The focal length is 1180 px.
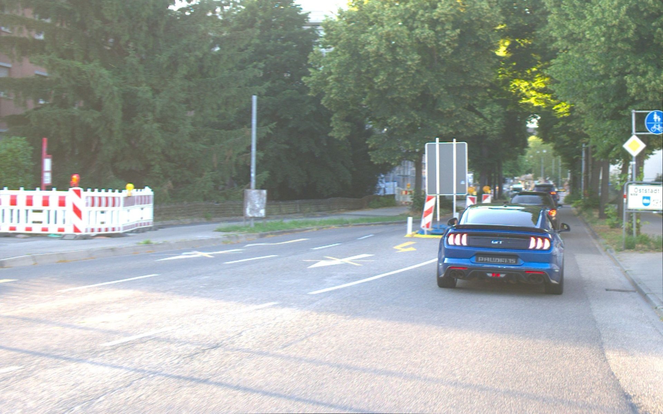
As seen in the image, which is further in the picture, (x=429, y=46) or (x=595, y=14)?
(x=429, y=46)

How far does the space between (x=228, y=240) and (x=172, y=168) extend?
13044mm

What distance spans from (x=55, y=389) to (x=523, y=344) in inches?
204

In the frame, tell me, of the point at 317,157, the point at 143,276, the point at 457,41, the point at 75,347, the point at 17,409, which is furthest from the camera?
the point at 317,157

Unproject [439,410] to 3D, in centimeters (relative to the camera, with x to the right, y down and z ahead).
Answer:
(78, 146, 841)

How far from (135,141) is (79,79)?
288 cm

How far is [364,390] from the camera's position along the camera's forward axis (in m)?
9.01

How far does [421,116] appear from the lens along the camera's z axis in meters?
52.6

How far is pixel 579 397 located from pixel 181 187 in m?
35.3

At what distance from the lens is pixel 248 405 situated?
821 cm

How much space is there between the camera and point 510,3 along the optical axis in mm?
60362

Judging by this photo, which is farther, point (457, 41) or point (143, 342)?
point (457, 41)

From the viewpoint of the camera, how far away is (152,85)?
42.2 metres

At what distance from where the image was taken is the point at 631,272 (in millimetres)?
23818

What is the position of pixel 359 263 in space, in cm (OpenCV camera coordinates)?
(59, 118, 2306)

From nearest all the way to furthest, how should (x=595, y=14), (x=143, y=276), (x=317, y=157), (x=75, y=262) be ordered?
1. (x=143, y=276)
2. (x=75, y=262)
3. (x=595, y=14)
4. (x=317, y=157)

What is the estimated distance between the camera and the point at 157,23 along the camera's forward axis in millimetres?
42654

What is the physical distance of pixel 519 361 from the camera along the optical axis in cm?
1080

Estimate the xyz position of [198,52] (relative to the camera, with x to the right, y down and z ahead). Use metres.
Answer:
(-4.68, -5.33, 42.20)

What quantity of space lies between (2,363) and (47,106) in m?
37.0

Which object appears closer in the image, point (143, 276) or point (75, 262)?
point (143, 276)

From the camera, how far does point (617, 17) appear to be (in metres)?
29.0

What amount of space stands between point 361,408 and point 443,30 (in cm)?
4533
